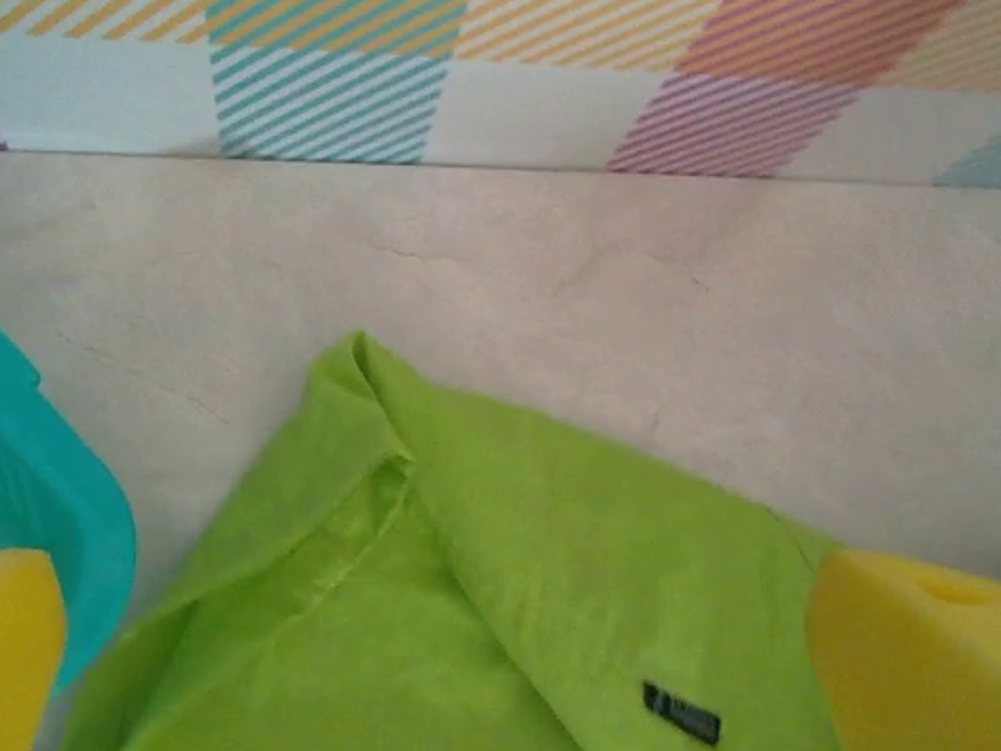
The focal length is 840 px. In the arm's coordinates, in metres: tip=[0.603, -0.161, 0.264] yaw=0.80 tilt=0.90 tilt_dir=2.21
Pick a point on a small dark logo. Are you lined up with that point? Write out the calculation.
Small dark logo: at (681, 711)
Where the gripper would land if it went straight down: (311, 640)
Offset right in the picture ≈ 0.132 m
Offset up in the picture ≈ -0.025 m
Picture right, in the arm's axes = (cos(yaw), sin(yaw)) = (cos(0.80), sin(0.80)) = (0.697, 0.717)
Picture up, in the arm's axes = (-sin(yaw), cos(yaw)) = (-0.717, 0.697)
Move = offset right × picture right + offset up × picture up = 0.132 × (0.697, 0.717) + (-0.025) × (-0.717, 0.697) = (0.110, 0.077) m
Target = tip + move = (0.603, -0.161) + (0.110, 0.077) = (0.713, -0.084) m
Distance to move = √(0.110² + 0.077²) = 0.134 m
Lined up (within 0.02 m)? 0.134 ≥ 0.02, so no
